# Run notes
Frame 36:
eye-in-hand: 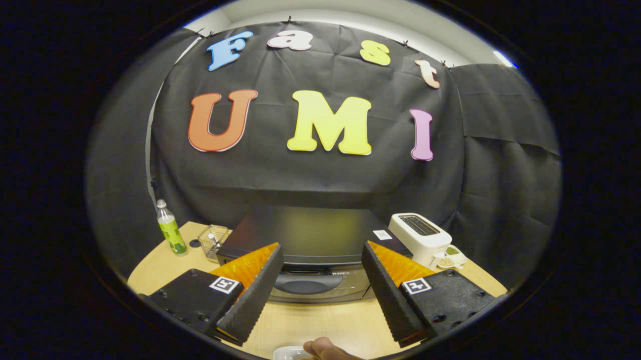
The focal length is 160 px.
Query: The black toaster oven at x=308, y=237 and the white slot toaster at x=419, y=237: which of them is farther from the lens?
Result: the white slot toaster
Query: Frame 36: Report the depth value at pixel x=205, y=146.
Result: 50.5 cm
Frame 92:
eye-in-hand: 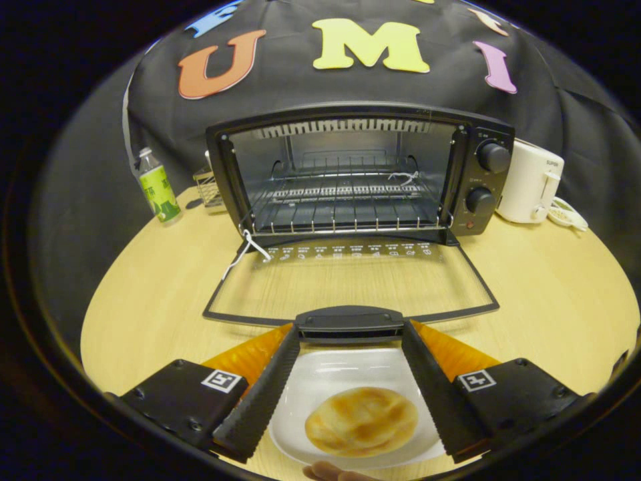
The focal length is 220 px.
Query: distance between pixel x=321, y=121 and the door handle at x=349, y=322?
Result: 19.6 cm
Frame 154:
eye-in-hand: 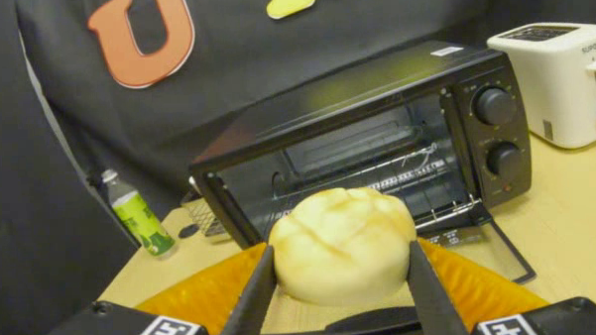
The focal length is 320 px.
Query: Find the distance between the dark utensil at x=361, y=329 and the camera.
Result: 22.1 cm
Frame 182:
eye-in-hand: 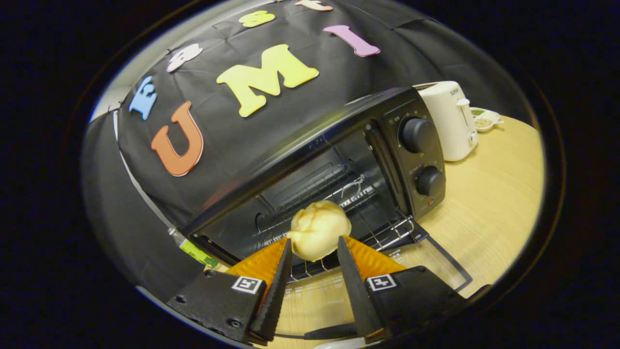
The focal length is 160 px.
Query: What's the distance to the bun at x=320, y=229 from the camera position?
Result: 13.9 cm
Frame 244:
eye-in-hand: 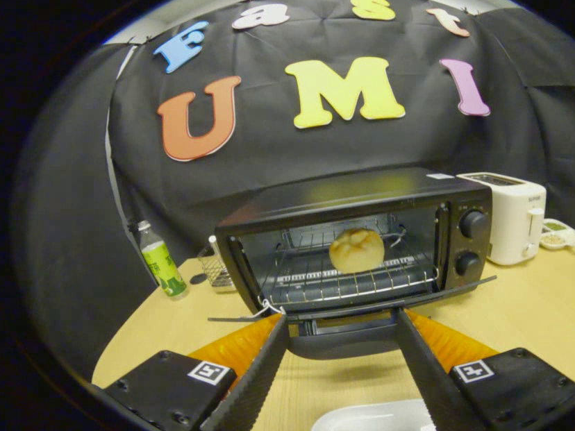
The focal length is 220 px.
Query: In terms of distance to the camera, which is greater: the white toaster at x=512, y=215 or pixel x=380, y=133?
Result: pixel x=380, y=133
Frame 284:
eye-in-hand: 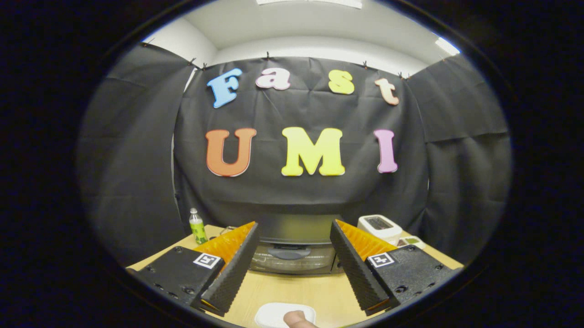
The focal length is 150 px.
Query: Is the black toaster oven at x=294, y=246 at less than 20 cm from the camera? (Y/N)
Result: N
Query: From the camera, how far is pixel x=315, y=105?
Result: 79.8 cm
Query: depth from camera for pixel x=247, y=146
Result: 76.8 cm
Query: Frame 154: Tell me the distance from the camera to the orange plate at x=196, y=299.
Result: 10.0 cm
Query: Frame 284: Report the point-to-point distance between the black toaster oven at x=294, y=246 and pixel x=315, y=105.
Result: 81.2 cm
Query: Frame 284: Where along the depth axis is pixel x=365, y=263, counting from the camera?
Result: 6.2 cm
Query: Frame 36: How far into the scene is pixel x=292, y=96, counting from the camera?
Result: 54.9 cm
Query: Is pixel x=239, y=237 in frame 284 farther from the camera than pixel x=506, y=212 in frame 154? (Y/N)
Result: N
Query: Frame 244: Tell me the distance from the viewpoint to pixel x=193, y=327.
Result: 33.5 cm
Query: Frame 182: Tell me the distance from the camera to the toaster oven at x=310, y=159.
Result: 11.3 cm
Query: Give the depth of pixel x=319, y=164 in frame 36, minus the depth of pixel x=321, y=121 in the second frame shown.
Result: 44.0 cm
